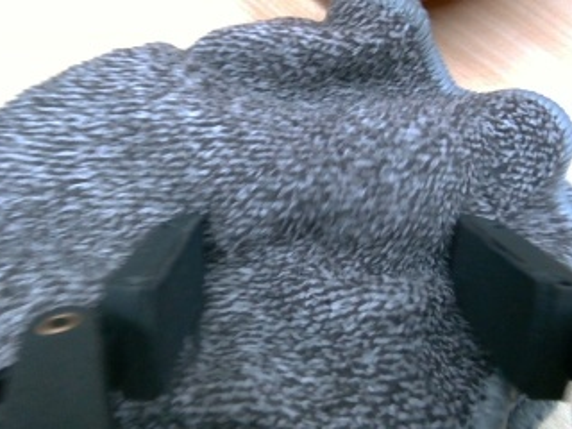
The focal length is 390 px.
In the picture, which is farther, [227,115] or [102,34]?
[102,34]

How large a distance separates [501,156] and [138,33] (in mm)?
129

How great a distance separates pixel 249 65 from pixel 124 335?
7.1cm

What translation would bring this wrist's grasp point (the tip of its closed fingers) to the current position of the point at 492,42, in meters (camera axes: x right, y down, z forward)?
(0.065, -0.070, 0.028)

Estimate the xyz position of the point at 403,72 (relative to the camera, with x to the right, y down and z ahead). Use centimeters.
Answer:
(3.1, -3.8, 10.3)

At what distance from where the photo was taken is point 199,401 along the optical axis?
0.266 ft

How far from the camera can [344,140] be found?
0.09 metres

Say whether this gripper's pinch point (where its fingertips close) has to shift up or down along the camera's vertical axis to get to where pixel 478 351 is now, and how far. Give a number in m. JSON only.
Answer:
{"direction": "down", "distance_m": 0.023}

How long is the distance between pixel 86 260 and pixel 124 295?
3.4 centimetres

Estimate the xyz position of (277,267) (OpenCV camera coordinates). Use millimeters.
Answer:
(-2, 12, 92)

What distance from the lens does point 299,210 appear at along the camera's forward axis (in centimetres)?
9.0

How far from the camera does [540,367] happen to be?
0.06 meters

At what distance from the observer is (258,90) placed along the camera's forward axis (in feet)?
0.34

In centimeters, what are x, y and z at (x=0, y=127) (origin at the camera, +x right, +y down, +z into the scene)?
(-7.0, -2.1, 9.6)

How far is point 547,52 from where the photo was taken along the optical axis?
138mm

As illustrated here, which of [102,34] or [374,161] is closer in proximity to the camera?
[374,161]

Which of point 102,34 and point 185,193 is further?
point 102,34

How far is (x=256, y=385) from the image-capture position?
0.08 meters

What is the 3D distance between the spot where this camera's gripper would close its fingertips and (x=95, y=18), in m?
0.12

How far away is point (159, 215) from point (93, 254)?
0.67 inches

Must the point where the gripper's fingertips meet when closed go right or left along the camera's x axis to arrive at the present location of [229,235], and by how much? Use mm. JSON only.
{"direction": "left", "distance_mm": 24}

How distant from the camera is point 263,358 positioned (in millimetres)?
85

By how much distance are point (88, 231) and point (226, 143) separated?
3.8 centimetres

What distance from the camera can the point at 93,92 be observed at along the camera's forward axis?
98 millimetres

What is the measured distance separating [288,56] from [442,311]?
72 mm
